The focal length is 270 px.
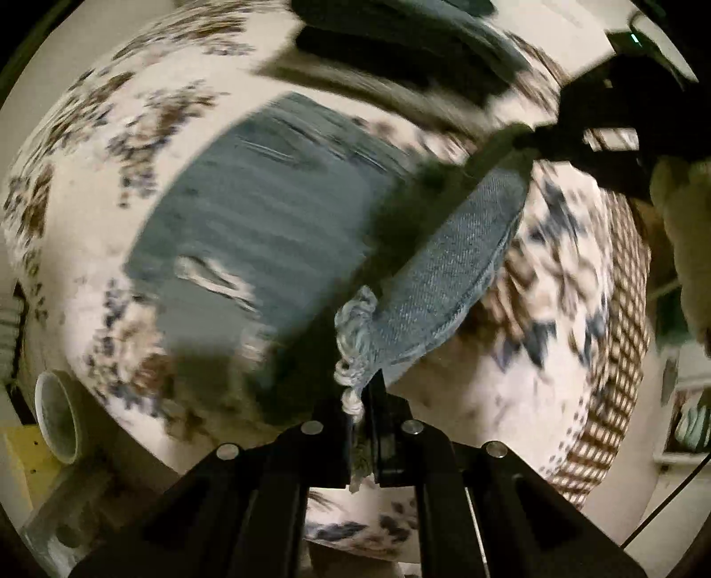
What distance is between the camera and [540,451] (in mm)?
210

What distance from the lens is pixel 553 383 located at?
0.22m

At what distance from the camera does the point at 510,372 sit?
0.705ft

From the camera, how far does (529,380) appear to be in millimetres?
217

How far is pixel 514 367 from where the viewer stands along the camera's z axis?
8.51 inches

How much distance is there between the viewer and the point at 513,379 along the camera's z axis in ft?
0.70
